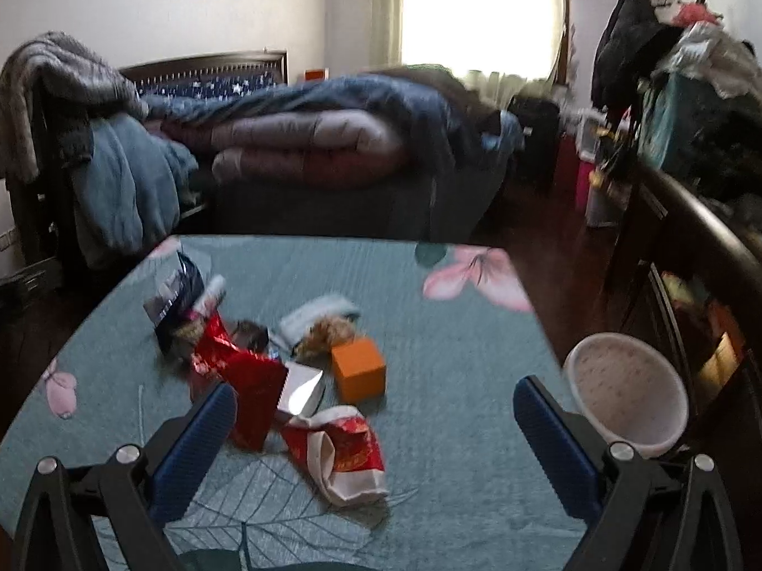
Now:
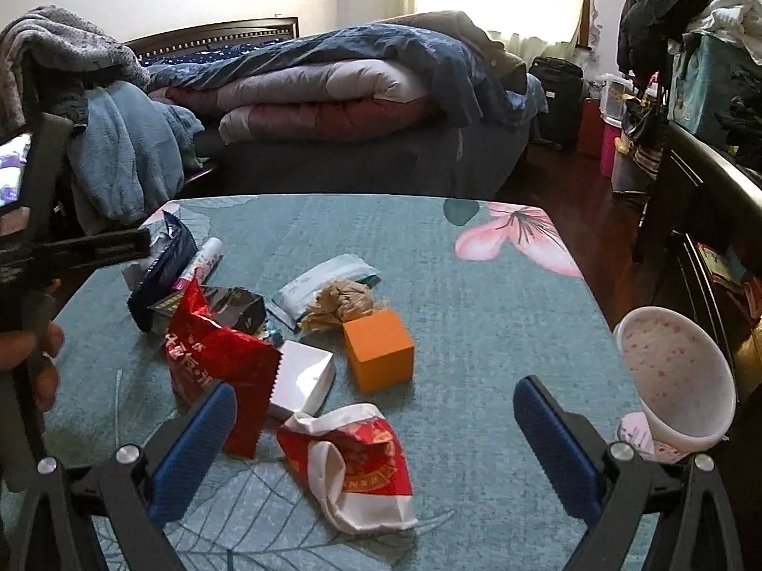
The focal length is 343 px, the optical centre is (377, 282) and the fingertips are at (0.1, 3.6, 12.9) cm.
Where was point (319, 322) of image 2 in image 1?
[312, 348]
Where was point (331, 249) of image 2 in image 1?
[320, 288]
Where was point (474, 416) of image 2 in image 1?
[434, 420]
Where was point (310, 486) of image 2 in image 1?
[308, 467]
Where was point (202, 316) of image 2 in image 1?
[223, 341]
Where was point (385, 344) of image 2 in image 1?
[363, 364]
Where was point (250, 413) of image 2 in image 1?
[261, 416]
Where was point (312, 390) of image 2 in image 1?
[308, 399]
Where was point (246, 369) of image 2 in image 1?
[262, 382]
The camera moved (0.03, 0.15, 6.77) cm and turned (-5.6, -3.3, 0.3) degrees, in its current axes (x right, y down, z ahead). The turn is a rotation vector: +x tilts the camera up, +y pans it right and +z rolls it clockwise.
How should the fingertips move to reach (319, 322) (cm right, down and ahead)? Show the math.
Match in image 1: (312, 348)
Lens distortion: too large to triangulate
Estimated depth ≈ 24.3 cm
Right of the camera = (x − centre x) × depth ÷ focal length = (319 − 377) × 24.3 ÷ 343 = -4.1 cm
Down from the camera = (y − centre y) × depth ÷ focal length = (322 − 282) × 24.3 ÷ 343 = 2.8 cm
Offset = (right, down, depth) − fingertips = (-4.1, 2.8, 24.3) − (0.1, 3.6, 12.9) = (-4.2, -0.8, 11.4) cm
Would the fingertips close on that exact spot? no
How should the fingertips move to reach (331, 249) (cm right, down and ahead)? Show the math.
Match in image 1: (320, 288)
Lens distortion: small
Corrected for the turn = (320, 288) rotated by (5.6, 3.3, -0.3) degrees = (340, 255)
Shift in x = 340 − 331 = 9 px, too small to triangulate
Estimated depth ≈ 34.2 cm
Right of the camera = (x − centre x) × depth ÷ focal length = (331 − 377) × 34.2 ÷ 343 = -4.6 cm
Down from the camera = (y − centre y) × depth ÷ focal length = (249 − 282) × 34.2 ÷ 343 = -3.3 cm
Offset = (right, down, depth) − fingertips = (-4.6, -3.3, 34.2) − (0.1, 3.6, 12.9) = (-4.7, -6.9, 21.3) cm
Would the fingertips close on that exact spot? no
